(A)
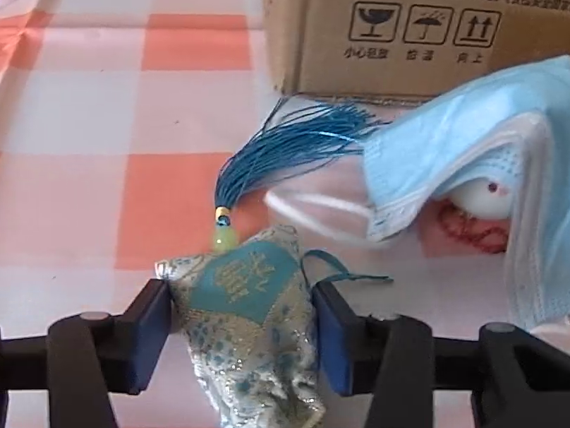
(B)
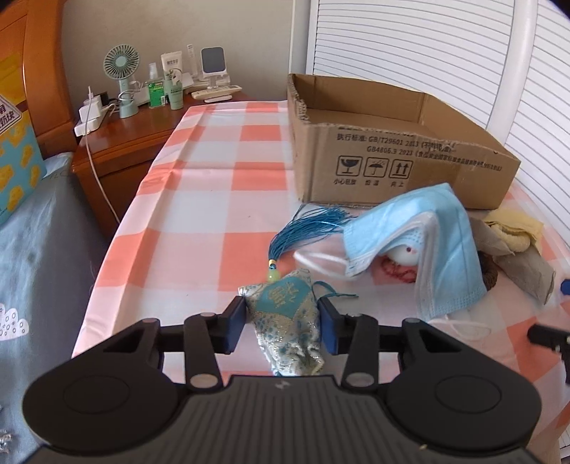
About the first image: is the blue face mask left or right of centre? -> right
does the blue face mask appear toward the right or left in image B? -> right
